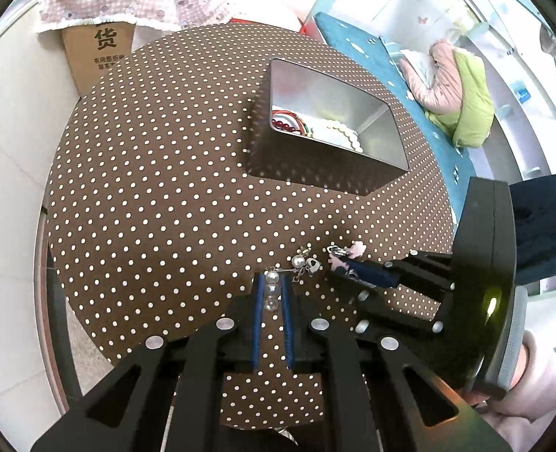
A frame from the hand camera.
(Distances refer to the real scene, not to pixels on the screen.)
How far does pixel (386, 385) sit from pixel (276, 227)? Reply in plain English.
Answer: About 15.3 cm.
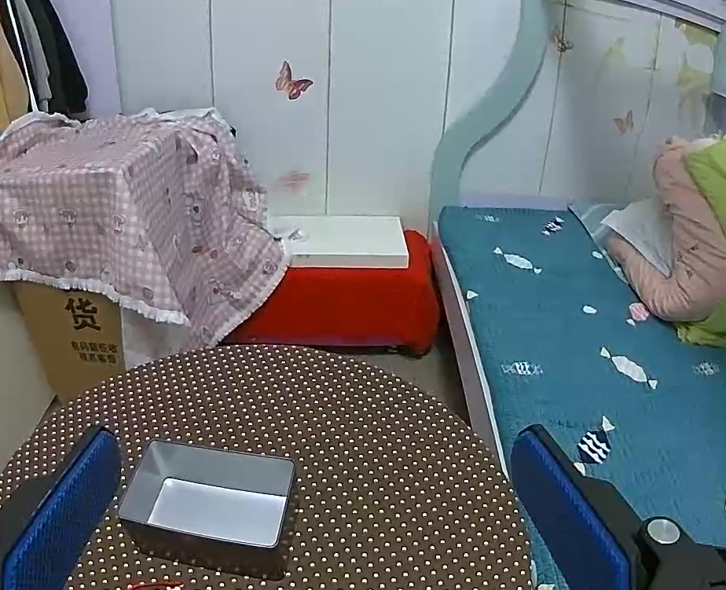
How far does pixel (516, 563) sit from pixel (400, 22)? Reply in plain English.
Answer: About 146.7 cm.
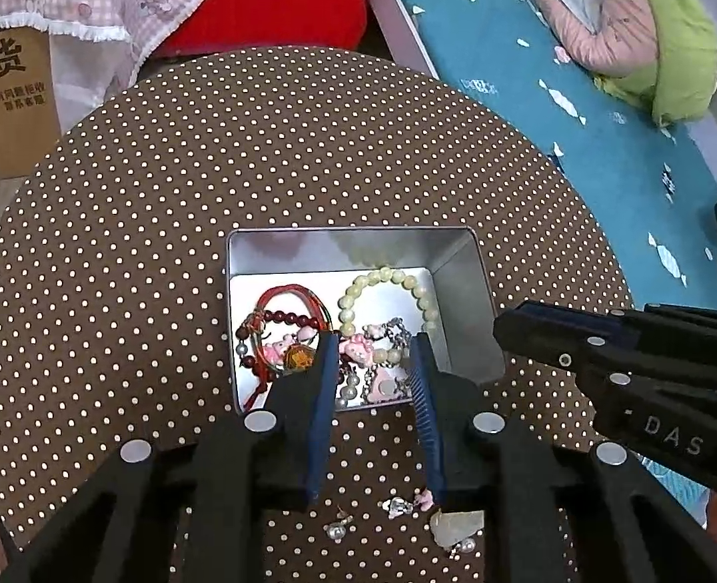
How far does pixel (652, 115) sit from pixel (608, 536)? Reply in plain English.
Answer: About 140.6 cm.
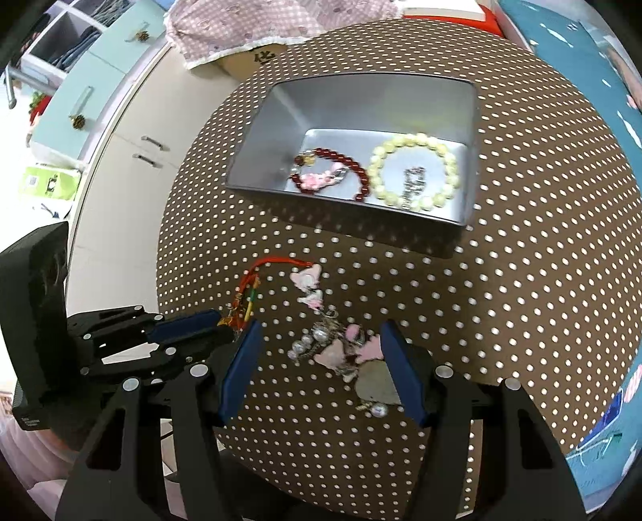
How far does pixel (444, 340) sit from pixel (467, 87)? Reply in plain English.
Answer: About 15.2 cm.
